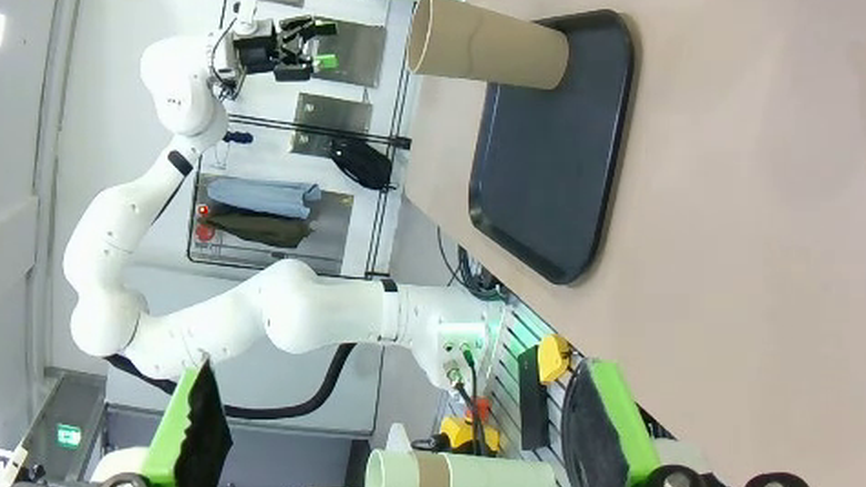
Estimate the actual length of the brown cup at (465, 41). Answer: About 167 millimeters
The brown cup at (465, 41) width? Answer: About 73 millimeters
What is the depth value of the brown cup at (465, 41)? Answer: About 632 millimeters
